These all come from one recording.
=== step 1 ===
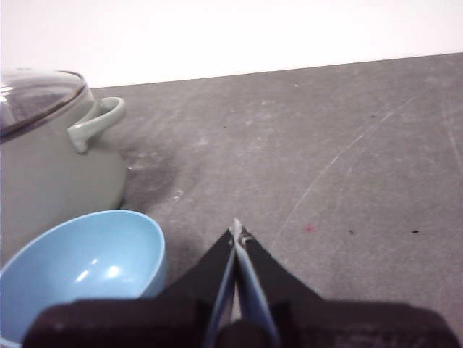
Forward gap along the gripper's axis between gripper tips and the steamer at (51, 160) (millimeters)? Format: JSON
{"estimate_mm": 137}

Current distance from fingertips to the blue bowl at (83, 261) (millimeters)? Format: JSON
{"estimate_mm": 200}

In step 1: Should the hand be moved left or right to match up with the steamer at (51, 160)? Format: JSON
{"estimate": "left"}

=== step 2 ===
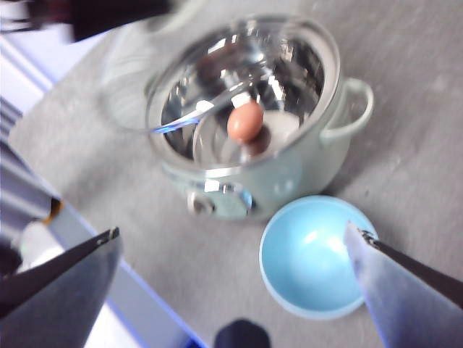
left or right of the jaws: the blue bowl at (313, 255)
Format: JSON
{"estimate": "right"}

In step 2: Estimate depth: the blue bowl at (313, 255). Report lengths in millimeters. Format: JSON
{"estimate_mm": 377}

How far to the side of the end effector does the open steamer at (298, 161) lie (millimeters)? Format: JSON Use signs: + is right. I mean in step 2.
{"right_mm": 63}

